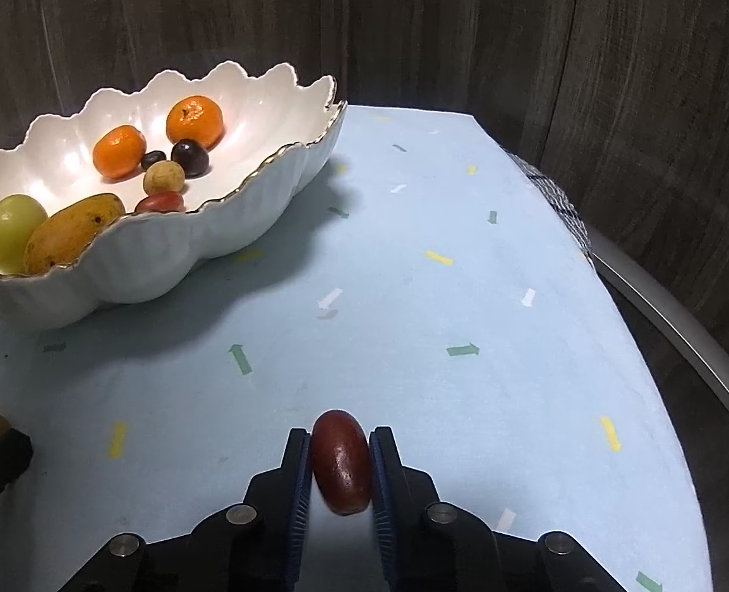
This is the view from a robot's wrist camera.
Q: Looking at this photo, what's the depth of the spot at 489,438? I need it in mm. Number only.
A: 127
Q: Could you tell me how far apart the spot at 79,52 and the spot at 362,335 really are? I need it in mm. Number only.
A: 527
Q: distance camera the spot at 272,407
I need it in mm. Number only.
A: 134
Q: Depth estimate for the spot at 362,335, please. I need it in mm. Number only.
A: 160
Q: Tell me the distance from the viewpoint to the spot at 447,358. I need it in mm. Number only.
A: 152
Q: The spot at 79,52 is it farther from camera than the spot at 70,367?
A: yep
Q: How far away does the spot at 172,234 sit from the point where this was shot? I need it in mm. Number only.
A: 118
